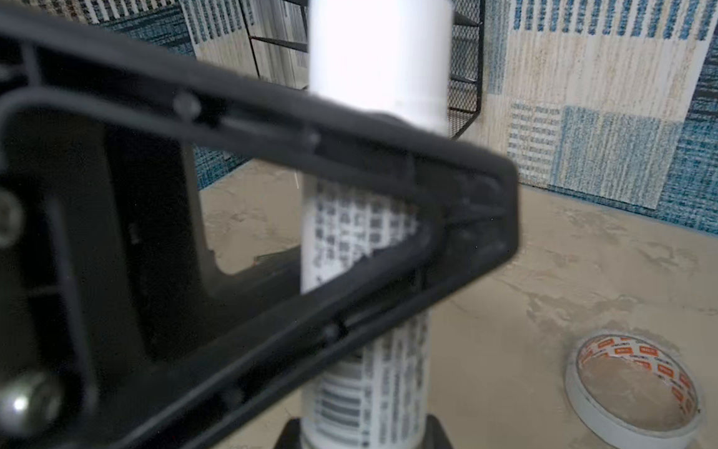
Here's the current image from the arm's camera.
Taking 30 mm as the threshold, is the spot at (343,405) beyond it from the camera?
Yes.

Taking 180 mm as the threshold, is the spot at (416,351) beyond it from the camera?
No.

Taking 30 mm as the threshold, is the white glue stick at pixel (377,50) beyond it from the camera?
Yes.

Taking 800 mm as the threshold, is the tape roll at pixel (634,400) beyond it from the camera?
No.

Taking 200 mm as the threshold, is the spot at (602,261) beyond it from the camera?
Yes.

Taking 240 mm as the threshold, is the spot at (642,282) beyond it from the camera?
Yes.

